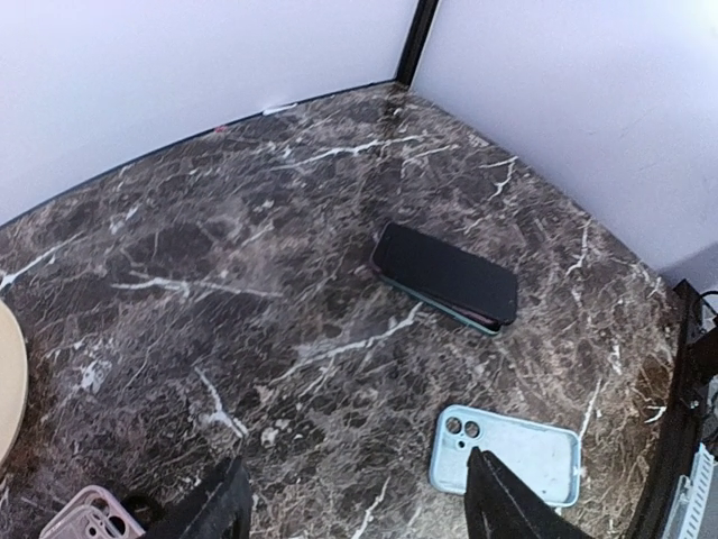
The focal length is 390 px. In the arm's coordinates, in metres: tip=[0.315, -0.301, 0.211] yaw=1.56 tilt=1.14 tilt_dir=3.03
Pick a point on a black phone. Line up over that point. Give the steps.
Black phone: at (444, 274)
Where the gripper would land: (299, 520)
Offset right in the picture ~ 0.130 m
Offset up in the picture ~ 0.227 m
Picture right, in the arm's axes = (cos(yaw), sin(yaw)) = (cos(1.56), sin(1.56)) = (0.011, 1.000)
Picture up, in the arm's axes = (-sin(yaw), cos(yaw)) = (-1.000, 0.011)
Move = offset right * picture right + offset up * picture up = 0.130 * (0.011, 1.000) + 0.227 * (-1.000, 0.011) = (-0.226, 0.132) m
New position = tip + move = (0.315, -0.301) + (-0.226, 0.132) = (0.089, -0.169) m
Length of the move = sqrt((-0.226)**2 + 0.132**2) = 0.262 m
Lined up before moving (within 0.02 m)? 0.262 >= 0.02, so no
